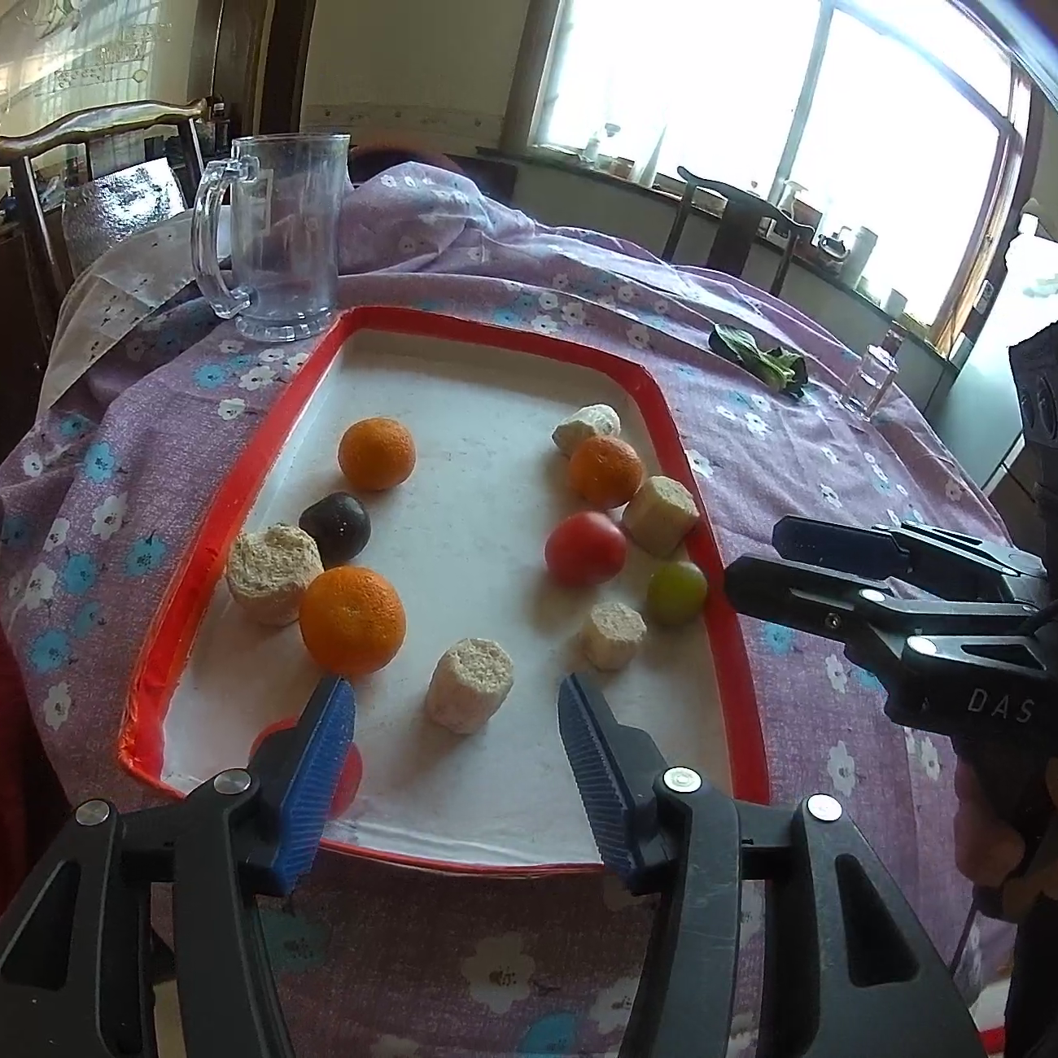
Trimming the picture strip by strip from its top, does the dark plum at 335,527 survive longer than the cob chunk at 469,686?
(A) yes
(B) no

(B)

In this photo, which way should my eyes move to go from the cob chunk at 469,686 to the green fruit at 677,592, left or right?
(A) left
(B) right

(B)

